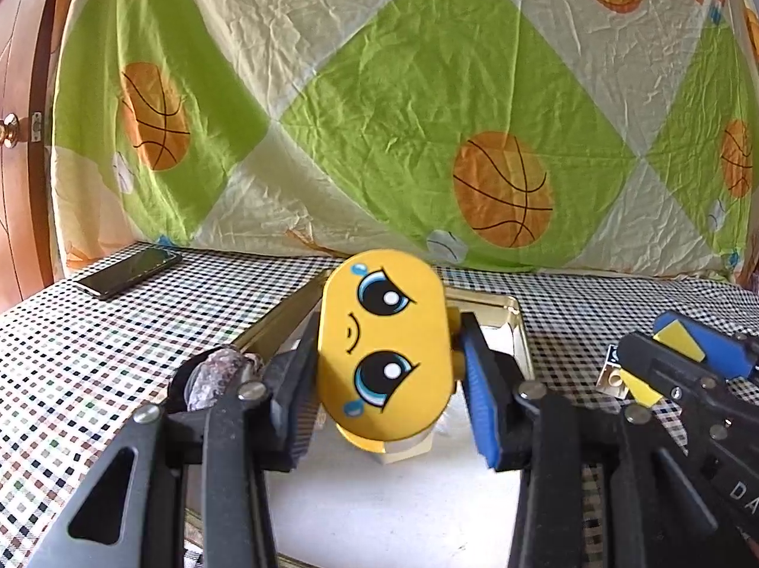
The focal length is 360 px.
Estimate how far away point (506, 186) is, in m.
0.471
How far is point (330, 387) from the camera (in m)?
0.091
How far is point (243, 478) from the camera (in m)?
0.050
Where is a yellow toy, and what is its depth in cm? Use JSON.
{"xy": [385, 350], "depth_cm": 9.6}
